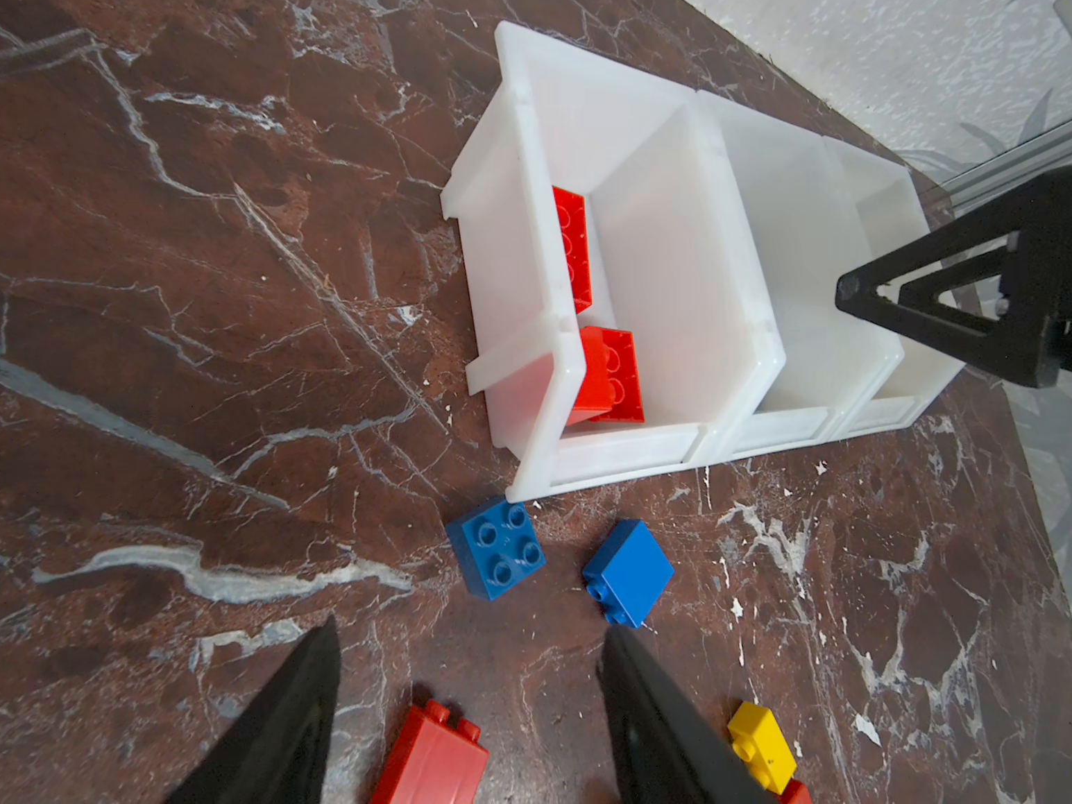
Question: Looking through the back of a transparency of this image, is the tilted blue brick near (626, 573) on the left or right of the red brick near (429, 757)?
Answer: left

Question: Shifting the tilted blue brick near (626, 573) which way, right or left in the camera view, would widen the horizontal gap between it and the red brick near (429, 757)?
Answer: right

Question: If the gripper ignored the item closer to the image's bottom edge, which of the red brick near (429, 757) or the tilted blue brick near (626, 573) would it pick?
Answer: the tilted blue brick

